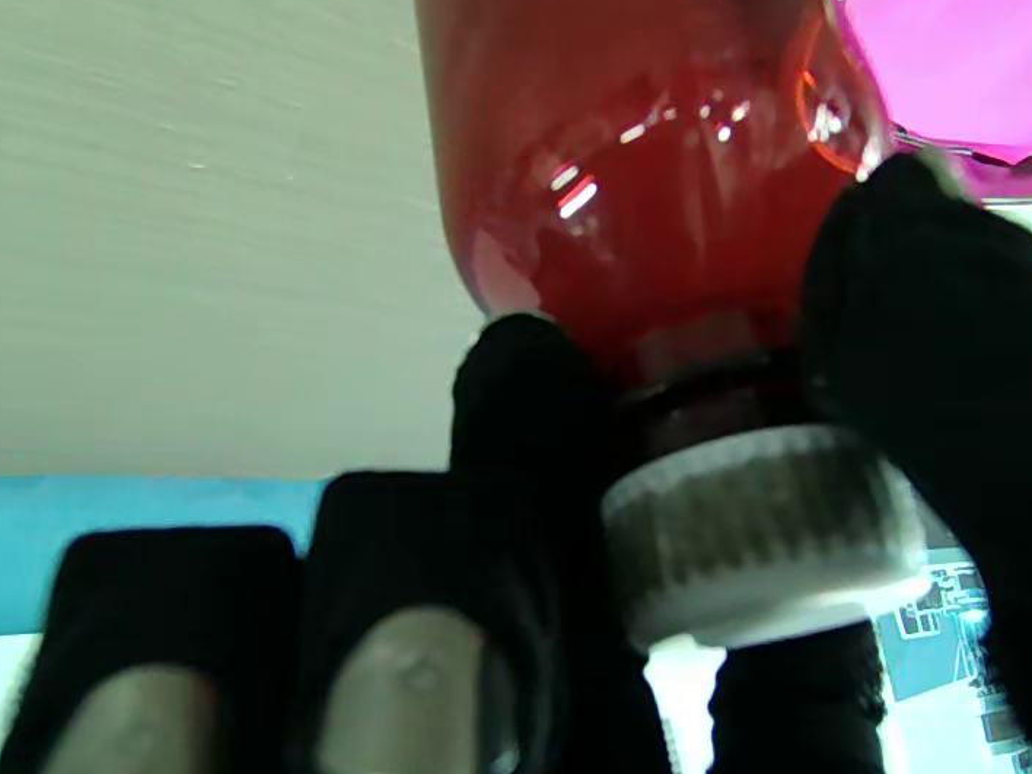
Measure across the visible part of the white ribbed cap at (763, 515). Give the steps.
Real span ~ 2.3 cm
Edge pixels: (747, 432), (788, 637)
Apparent span = sqrt((788 - 747)**2 + (637 - 432)**2) = 209 px
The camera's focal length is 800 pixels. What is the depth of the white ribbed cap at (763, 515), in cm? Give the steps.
Depth = focal length * real span / apparent span = 800 * 2.3 / 209 = 8.8 cm
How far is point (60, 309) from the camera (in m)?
0.258
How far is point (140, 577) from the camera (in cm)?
6.8
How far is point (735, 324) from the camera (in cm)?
9.5
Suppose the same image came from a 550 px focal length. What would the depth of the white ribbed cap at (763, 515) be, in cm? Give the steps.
Depth = focal length * real span / apparent span = 550 * 2.3 / 209 = 6.1 cm
